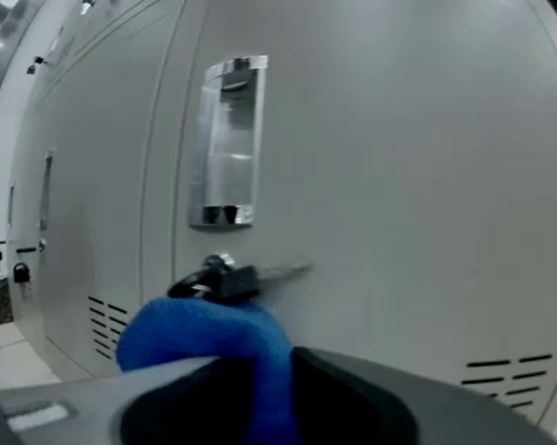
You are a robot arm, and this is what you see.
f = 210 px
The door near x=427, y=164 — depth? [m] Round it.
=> It's 0.09 m away.
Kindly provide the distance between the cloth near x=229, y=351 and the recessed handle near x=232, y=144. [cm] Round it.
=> Straight line: 11 cm.
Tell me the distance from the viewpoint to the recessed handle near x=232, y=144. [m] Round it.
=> Roughly 0.12 m.
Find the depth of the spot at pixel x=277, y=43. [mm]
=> I'd estimate 116 mm.
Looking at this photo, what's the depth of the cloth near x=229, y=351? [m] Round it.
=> Estimated at 0.08 m.
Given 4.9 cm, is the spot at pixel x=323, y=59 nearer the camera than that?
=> no
